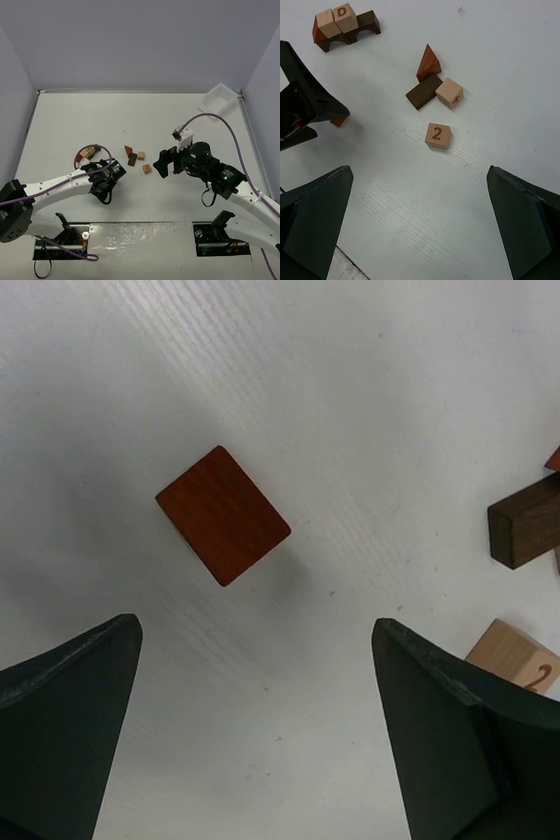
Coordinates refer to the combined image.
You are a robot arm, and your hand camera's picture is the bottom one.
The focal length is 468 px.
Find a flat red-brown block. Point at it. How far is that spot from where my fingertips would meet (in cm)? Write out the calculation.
Where the fingertips would meet: pixel (255, 627), depth ≈ 14.9 cm
Flat red-brown block: pixel (222, 513), depth ≈ 15.3 cm
Forward = object depth - fingertip depth = 15.3 - 14.9 = 0.4 cm
Right of the fingertips ≈ -1.1 cm
Down from the fingertips ≈ -3.7 cm
Total distance = √(forward² + right² + down²) = √(0.4² + (-1.1)² + (-3.7)²) = 3.9 cm
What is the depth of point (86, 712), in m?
0.109
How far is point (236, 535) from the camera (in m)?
0.152
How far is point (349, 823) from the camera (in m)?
0.292
